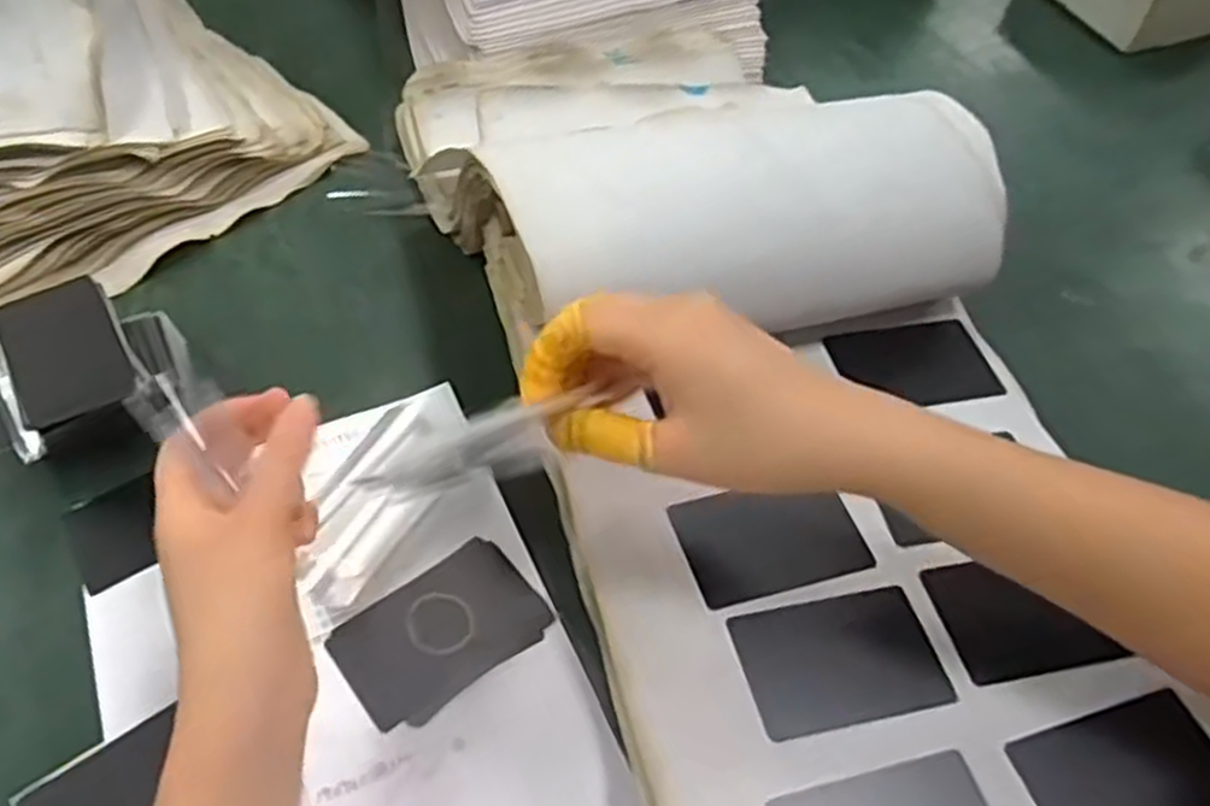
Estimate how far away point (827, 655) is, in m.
0.40
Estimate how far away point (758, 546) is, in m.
0.43
